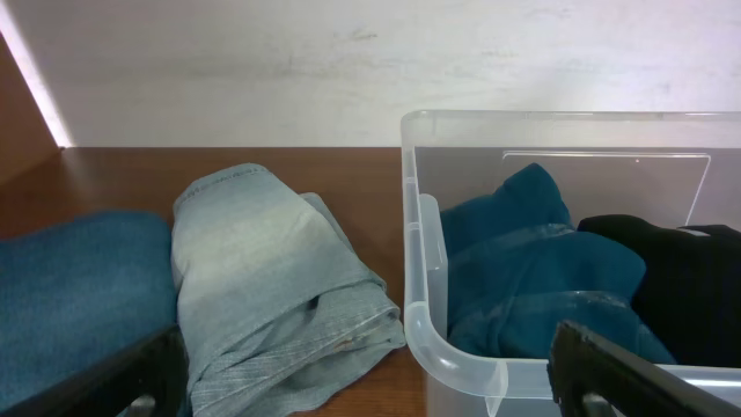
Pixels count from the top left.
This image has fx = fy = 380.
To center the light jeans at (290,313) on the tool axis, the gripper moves 56 millimeters to the left and 107 millimeters down.
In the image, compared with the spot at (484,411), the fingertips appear higher.
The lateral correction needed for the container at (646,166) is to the right.
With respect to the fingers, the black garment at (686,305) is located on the right.
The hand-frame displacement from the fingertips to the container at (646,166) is 263 millimeters to the right, 48 millimeters down and 269 millimeters forward.
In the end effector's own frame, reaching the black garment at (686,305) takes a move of 201 millimeters to the right, 87 millimeters down and 116 millimeters forward.
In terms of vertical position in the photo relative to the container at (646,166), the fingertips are further down.
